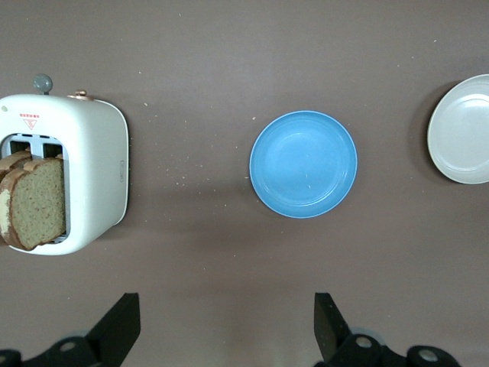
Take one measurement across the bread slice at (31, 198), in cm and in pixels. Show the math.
Actual span ~ 10.9 cm
Edges: (30, 161), (33, 248)
Apparent span = sqrt((33 - 30)**2 + (248 - 161)**2) = 87 px
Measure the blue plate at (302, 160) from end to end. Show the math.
Actual span ~ 19.8 cm
Edges: (303, 111), (303, 217)
Apparent span = 217 - 111 = 106 px
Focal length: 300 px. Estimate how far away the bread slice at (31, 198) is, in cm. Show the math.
Distance = focal length * actual span / apparent span = 300 * 10.9 / 87 = 37.6 cm
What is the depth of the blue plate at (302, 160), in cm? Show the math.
Distance = focal length * actual span / apparent span = 300 * 19.8 / 106 = 56.0 cm
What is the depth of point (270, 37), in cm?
51.6
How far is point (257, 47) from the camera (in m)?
0.52
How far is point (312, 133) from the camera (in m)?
0.55
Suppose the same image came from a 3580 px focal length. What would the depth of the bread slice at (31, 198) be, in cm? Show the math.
Distance = focal length * actual span / apparent span = 3580 * 10.9 / 87 = 448.5 cm
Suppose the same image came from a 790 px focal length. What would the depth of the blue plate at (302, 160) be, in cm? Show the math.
Distance = focal length * actual span / apparent span = 790 * 19.8 / 106 = 147.6 cm
